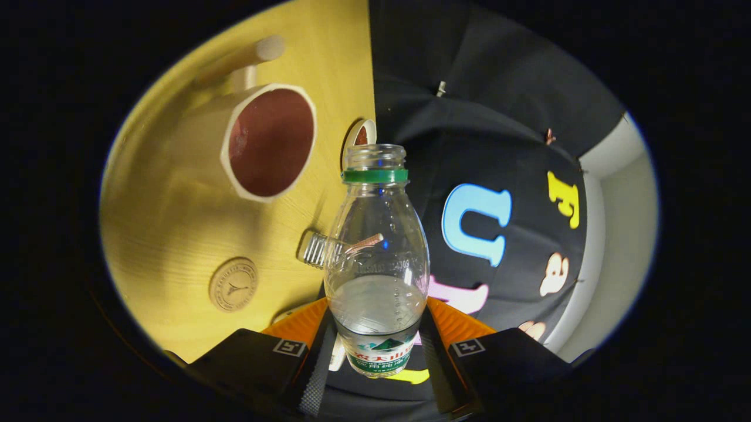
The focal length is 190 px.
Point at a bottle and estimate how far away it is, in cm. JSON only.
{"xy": [376, 262], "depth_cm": 8.8}
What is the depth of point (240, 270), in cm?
19.0
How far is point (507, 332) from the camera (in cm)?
6.3
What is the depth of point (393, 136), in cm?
80.3
